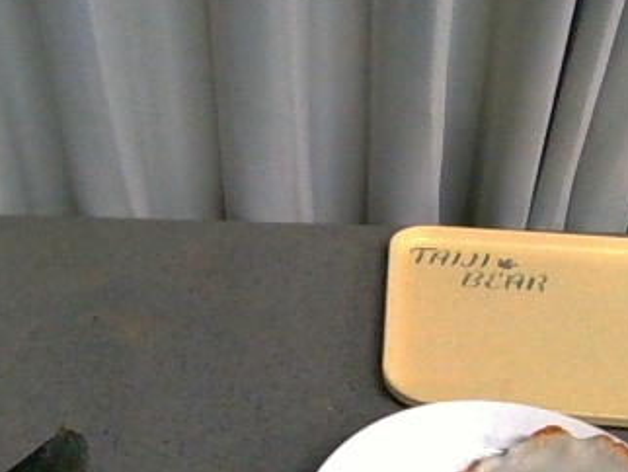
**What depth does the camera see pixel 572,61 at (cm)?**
approx. 61 cm

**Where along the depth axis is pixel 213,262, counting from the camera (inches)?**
approx. 25 in

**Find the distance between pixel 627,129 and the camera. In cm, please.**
approx. 63 cm

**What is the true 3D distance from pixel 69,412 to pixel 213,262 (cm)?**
approx. 20 cm

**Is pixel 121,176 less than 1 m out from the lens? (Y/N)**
Y

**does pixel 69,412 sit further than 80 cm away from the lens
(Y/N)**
N

